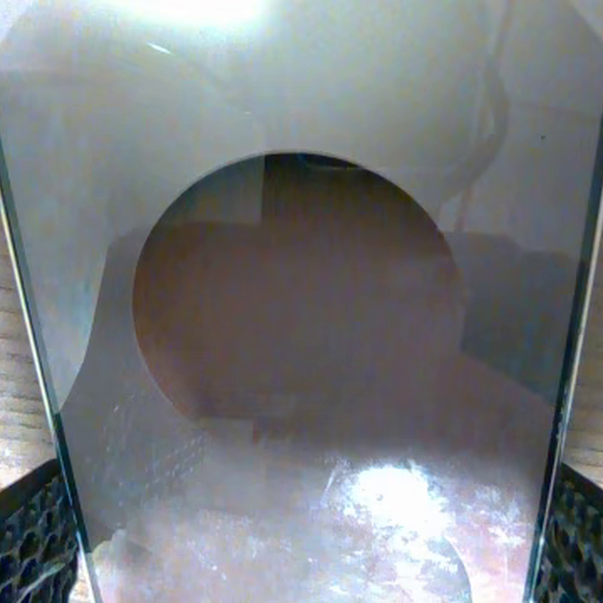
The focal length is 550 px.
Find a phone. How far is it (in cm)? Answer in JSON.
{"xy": [300, 175], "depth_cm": 7.4}
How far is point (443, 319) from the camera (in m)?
0.08
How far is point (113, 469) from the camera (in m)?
0.09
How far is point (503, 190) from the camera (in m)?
0.07
